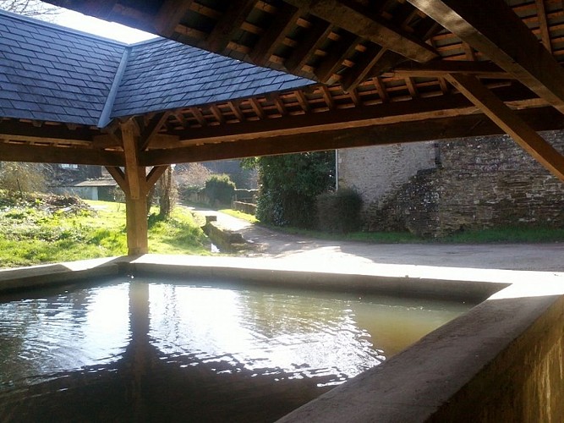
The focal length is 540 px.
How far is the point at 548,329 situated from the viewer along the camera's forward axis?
339 cm

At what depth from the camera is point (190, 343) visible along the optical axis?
14.7ft

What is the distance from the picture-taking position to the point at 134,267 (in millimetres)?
7895

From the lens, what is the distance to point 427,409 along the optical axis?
6.05 ft

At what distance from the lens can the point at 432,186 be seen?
1352 cm

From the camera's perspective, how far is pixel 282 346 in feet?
14.1

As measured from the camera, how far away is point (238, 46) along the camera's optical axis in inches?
107

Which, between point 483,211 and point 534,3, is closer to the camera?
point 534,3

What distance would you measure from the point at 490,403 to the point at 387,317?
9.31 ft

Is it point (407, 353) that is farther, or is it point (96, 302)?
point (96, 302)

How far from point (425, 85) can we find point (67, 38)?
568cm

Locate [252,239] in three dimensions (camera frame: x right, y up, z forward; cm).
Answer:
(-79, -76, 1449)

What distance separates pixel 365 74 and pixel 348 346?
2.09 metres

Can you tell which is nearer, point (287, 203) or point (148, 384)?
point (148, 384)

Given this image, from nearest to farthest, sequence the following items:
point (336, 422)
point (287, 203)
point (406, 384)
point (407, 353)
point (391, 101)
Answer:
point (336, 422), point (406, 384), point (407, 353), point (391, 101), point (287, 203)

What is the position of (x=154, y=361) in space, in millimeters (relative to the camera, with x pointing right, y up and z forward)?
(-957, -1125, 4074)

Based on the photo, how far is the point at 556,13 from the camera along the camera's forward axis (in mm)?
3574

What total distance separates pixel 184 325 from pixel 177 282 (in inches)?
88.8

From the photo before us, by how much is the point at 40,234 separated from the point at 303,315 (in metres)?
8.36

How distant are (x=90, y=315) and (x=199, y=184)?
89.5 ft

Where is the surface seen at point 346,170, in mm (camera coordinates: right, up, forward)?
(1923, 1227, 16266)

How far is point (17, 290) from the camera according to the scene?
6680mm

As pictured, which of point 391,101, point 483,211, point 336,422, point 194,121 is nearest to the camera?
point 336,422
